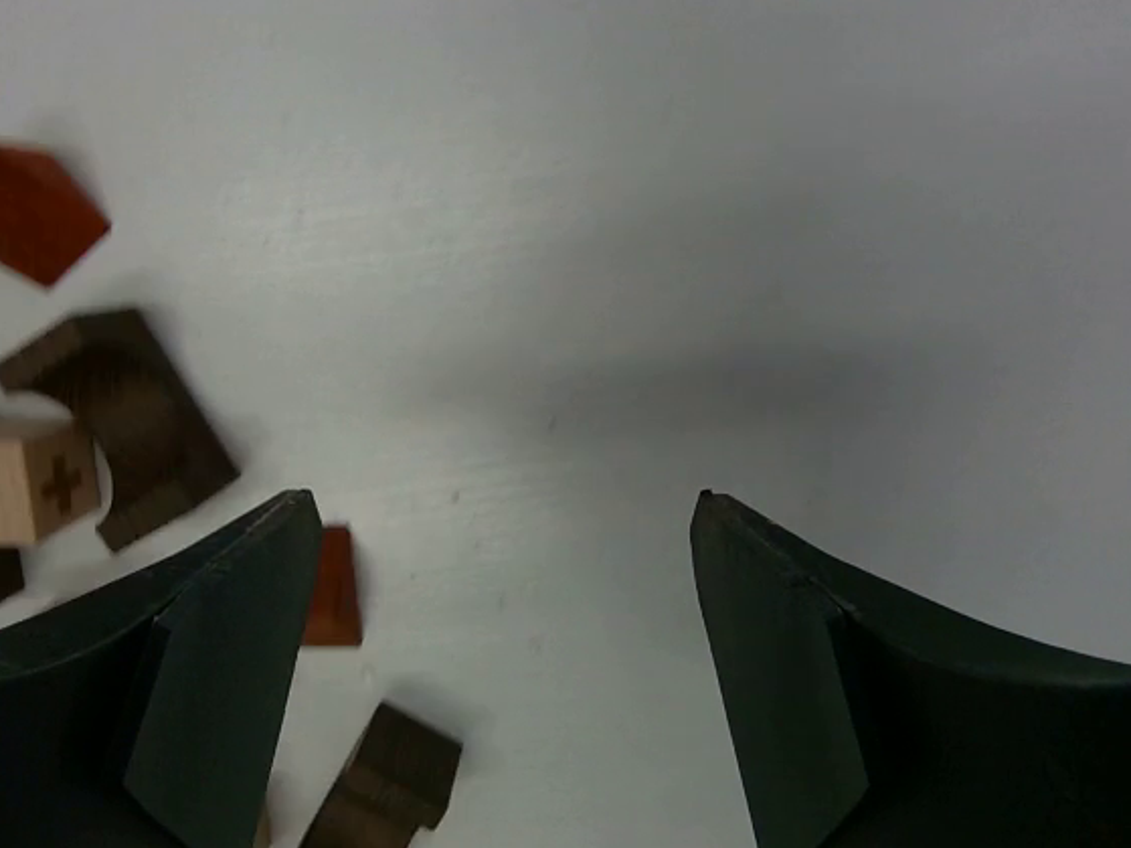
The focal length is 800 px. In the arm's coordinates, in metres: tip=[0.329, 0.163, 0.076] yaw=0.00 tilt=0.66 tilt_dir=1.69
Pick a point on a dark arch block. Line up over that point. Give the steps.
Dark arch block: at (116, 413)
Going straight down, the gripper lands at: (531, 419)
Error right in the picture ≈ -0.115 m
Error up in the picture ≈ 0.003 m
Picture right, in the arm's axes = (cos(yaw), sin(yaw)) = (cos(0.00), sin(0.00)) = (1.000, 0.000)
Picture up, in the arm's axes = (-sin(yaw), cos(yaw)) = (0.000, 1.000)
Move = error right × picture right + error up × picture up = -0.115 × (1.000, 0.000) + 0.003 × (0.000, 1.000) = (-0.115, 0.003) m
Goal = tip + move = (0.329, 0.163) + (-0.115, 0.003) = (0.214, 0.166) m
Distance to move = √((-0.115)² + 0.003²) = 0.115 m
Already lined up (within 0.02 m)? 0.115 ≥ 0.02, so no
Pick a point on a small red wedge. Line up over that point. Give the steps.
Small red wedge: at (334, 585)
Going straight down, the gripper lands at: (531, 419)
Error right in the picture ≈ -0.055 m
Error up in the picture ≈ -0.046 m
Picture right, in the arm's axes = (cos(yaw), sin(yaw)) = (cos(0.00), sin(0.00)) = (1.000, 0.000)
Picture up, in the arm's axes = (-sin(yaw), cos(yaw)) = (0.000, 1.000)
Move = error right × picture right + error up × picture up = -0.055 × (1.000, 0.000) + (-0.046) × (0.000, 1.000) = (-0.055, -0.046) m
Goal = tip + move = (0.329, 0.163) + (-0.055, -0.046) = (0.274, 0.117) m
Distance to move = √((-0.055)² + (-0.046)²) = 0.072 m
Already lined up (within 0.02 m)? 0.072 ≥ 0.02, so no
